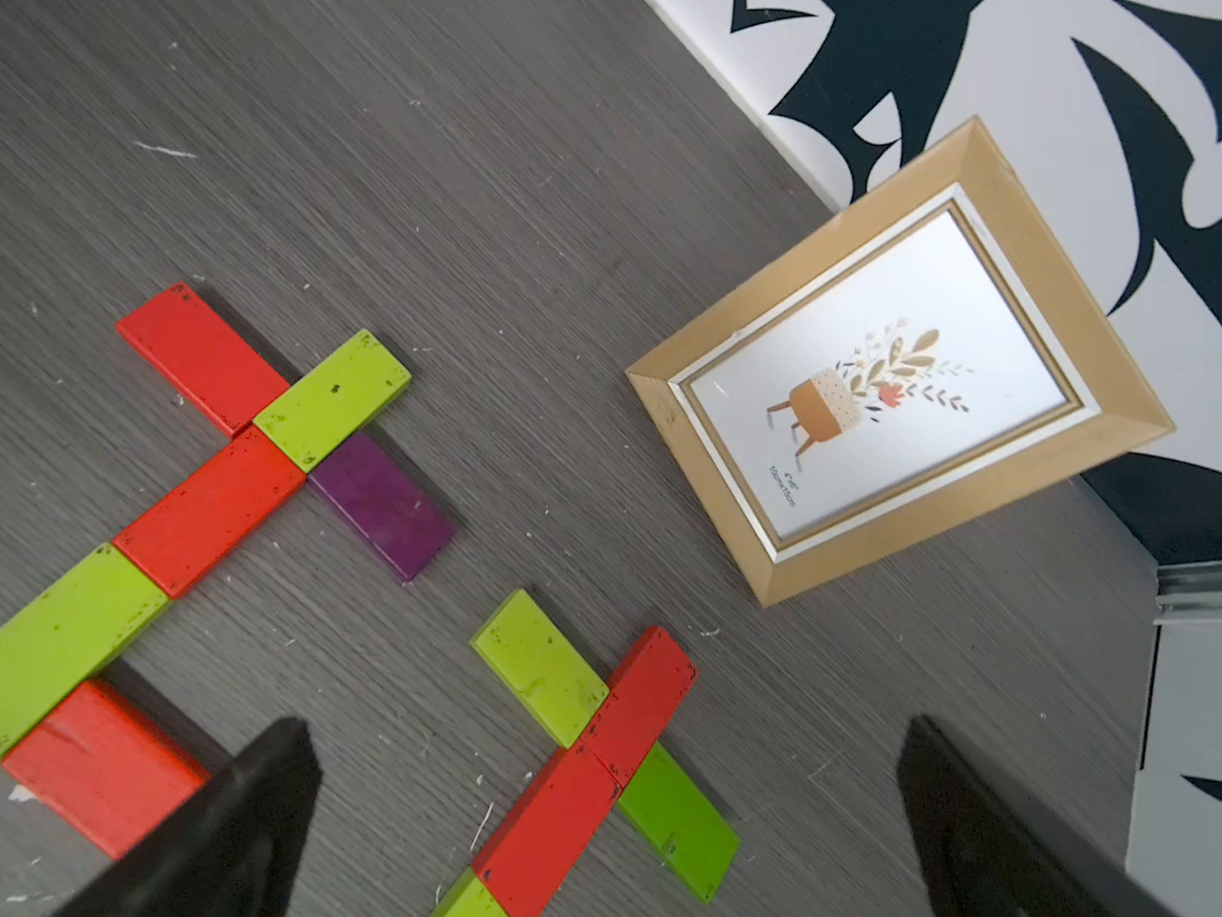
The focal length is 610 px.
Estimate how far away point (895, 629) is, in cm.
37.0
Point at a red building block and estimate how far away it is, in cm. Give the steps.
Position in the image: (189, 531)
Edge pixels: (185, 483), (238, 540)
Span in the image = √((238 - 185)² + (540 - 483)²) = 78 px
Physical span ≈ 2.9 cm
Depth = focal length · physical span / span in the image = 610 · 2.9 / 78 = 22.7 cm
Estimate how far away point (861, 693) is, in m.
0.344
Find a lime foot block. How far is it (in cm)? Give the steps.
Position in the image: (74, 629)
Edge pixels: (16, 615), (77, 684)
Span in the image = √((77 - 16)² + (684 - 615)²) = 92 px
Physical span ≈ 2.9 cm
Depth = focal length · physical span / span in the image = 610 · 2.9 / 92 = 19.2 cm
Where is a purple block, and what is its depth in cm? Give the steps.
Position in the image: (394, 515)
Edge pixels: (334, 450), (432, 558)
Span in the image = √((432 - 334)² + (558 - 450)²) = 146 px
Physical span ≈ 5.9 cm
Depth = focal length · physical span / span in the image = 610 · 5.9 / 146 = 24.7 cm
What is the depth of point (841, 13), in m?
0.416
